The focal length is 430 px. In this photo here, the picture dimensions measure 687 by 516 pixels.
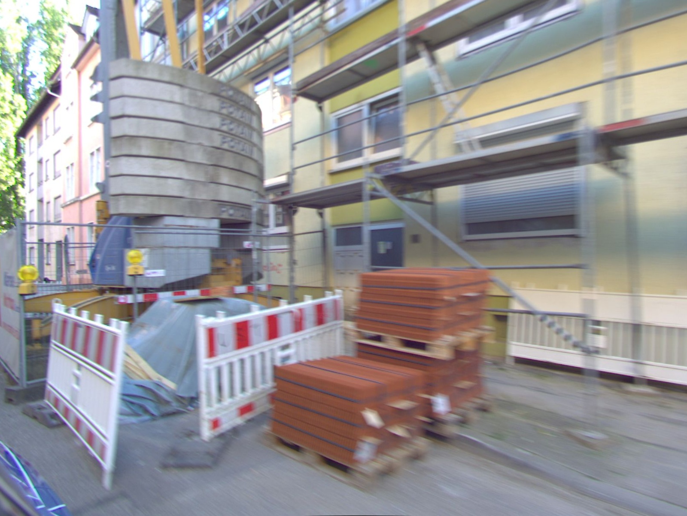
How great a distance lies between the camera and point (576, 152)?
171 inches

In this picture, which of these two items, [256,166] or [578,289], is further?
[256,166]

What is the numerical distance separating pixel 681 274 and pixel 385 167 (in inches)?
150

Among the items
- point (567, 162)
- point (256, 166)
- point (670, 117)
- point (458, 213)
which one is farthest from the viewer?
point (256, 166)

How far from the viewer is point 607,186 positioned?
16.4 ft

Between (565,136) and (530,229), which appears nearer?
(565,136)

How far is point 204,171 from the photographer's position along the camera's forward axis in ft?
22.5

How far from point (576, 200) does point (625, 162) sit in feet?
2.14

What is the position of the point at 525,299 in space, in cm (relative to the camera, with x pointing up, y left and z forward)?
(-36, -166, 384)

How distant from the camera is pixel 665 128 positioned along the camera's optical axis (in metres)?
3.75

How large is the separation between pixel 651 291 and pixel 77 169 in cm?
2589

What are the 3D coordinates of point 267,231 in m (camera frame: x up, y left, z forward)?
(0.44, 1.29, 7.38)

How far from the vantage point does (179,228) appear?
666cm

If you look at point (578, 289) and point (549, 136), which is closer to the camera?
point (549, 136)

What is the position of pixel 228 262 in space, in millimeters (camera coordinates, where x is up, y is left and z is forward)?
(-77, 2126, 8018)

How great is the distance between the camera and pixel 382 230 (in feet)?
25.8

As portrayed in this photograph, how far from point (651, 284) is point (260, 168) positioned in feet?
21.0

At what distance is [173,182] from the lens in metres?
6.63

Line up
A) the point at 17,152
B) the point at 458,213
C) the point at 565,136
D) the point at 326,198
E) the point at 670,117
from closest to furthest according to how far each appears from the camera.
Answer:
1. the point at 670,117
2. the point at 565,136
3. the point at 458,213
4. the point at 326,198
5. the point at 17,152

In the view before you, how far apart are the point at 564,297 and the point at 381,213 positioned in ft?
11.5

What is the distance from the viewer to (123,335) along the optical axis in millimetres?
10049

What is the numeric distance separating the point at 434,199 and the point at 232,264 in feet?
12.6

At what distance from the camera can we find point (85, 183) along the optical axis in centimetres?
2263
